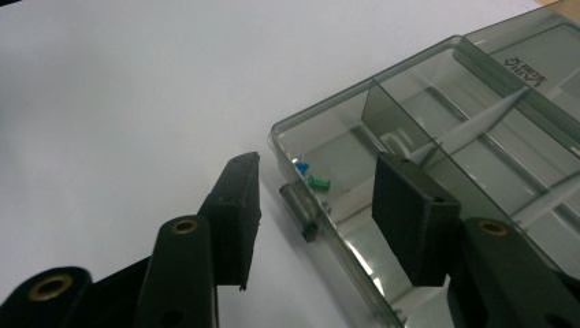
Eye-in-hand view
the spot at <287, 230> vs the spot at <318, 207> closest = spot at <318, 207>
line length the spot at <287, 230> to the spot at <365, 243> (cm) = 4.3
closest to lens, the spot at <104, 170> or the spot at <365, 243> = spot at <365, 243>
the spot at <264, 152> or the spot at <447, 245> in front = spot at <447, 245>
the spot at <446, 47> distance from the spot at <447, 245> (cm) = 15.1
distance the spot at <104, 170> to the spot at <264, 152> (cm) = 10.1
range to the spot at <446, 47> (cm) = 17.9
